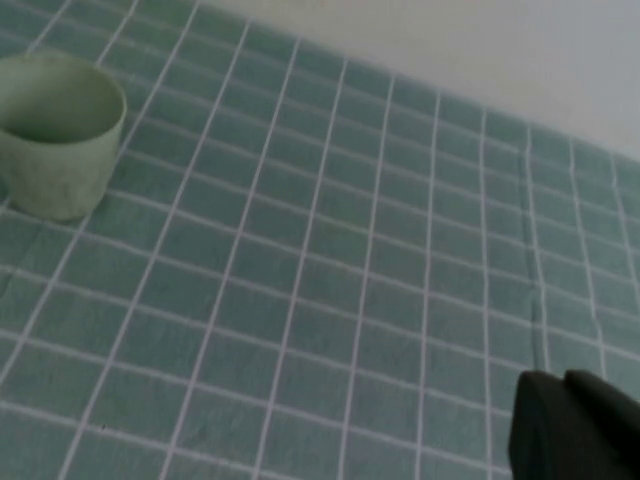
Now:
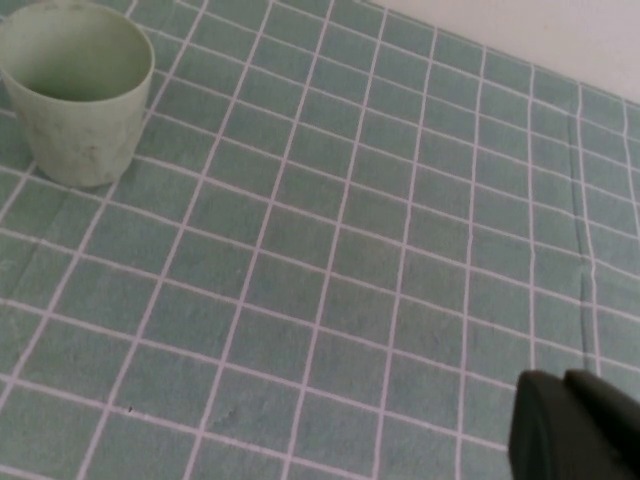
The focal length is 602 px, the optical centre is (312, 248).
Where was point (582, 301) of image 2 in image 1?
[533, 322]
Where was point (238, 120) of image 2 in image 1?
[206, 157]
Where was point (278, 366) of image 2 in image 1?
[246, 386]
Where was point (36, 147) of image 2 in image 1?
[14, 181]
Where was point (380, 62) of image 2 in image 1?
[341, 104]
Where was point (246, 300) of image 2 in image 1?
[215, 324]
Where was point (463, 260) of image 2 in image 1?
[421, 286]
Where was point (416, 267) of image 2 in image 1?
[377, 292]
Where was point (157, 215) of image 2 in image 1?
[130, 245]
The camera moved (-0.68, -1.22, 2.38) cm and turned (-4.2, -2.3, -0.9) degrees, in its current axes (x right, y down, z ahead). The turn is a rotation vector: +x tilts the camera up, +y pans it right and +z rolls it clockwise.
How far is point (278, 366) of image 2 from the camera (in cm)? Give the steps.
Same point in image 1: (246, 386)
Lens distortion: small
With the camera's turn undone = (246, 386) rotated by (4.2, 2.3, 0.9) degrees = (269, 339)
Disparity in y = 339 - 366 = -27 px
Pixels from centre = 339 - 248 = 91 px
Depth = (focal length · move down - pixels from centre · move ahead) / disparity = (602 · (-1.22) - 91 · 2.38) / (-27) = (-734.44 - 216.58) / (-27) = -951.02 / (-27) = 35.2 cm
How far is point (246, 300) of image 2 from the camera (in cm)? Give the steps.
Same point in image 1: (215, 324)
Lens distortion: small
With the camera's turn undone = (215, 324) rotated by (4.2, 2.3, 0.9) degrees = (239, 278)
Disparity in y = 278 - 300 = -22 px
Pixels from centre = 278 - 248 = 30 px
Depth = (focal length · move down - pixels from centre · move ahead) / disparity = (602 · (-1.22) - 30 · 2.38) / (-22) = (-734.44 - 71.4) / (-22) = -805.84 / (-22) = 36.6 cm
